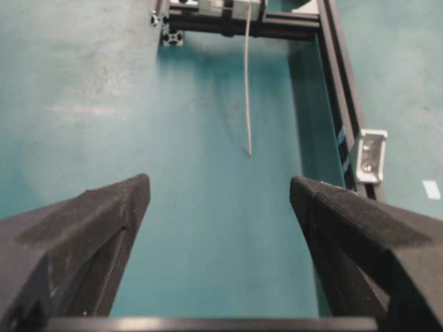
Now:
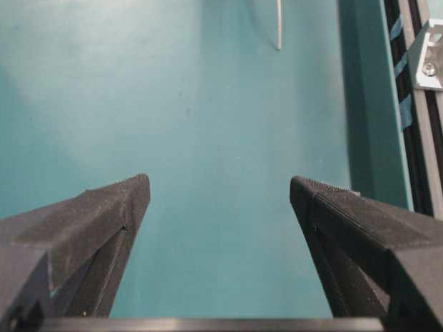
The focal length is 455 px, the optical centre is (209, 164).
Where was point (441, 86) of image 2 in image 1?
[377, 180]
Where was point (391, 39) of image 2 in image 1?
[338, 144]
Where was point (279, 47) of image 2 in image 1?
[250, 153]
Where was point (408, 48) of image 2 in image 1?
[349, 151]
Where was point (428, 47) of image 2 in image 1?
[363, 150]
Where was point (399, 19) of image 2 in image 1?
[342, 130]
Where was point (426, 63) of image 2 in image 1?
[364, 163]
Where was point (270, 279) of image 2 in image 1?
out of view
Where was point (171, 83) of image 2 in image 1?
[162, 184]
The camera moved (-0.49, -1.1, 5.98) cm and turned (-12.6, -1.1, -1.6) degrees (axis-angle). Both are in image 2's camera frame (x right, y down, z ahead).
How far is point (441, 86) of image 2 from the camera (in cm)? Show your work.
In image 1: (377, 180)
Lens distortion: small
Corrected for the turn = (377, 180) rotated by (12.6, 1.1, 1.6) degrees = (391, 84)
Shift in x = 391 - 441 = -50 px
Pixels from centre = 391 - 209 = 182 px
Depth = (focal length * move right - pixels from centre * move ahead) / shift = (455 * (-0.49) - 182 * 5.98) / (-50) = (-222.95 - 1088.36) / (-50) = -1311.31 / (-50) = 26.2 cm
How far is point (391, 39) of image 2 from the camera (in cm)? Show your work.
In image 1: (338, 144)
Lens distortion: small
Corrected for the turn = (338, 144) rotated by (12.6, 1.1, 1.6) degrees = (354, 45)
Shift in x = 354 - 391 = -37 px
Pixels from centre = 354 - 209 = 145 px
Depth = (focal length * move right - pixels from centre * move ahead) / shift = (455 * (-0.49) - 145 * 5.98) / (-37) = (-222.95 - 867.1) / (-37) = -1090.05 / (-37) = 29.5 cm
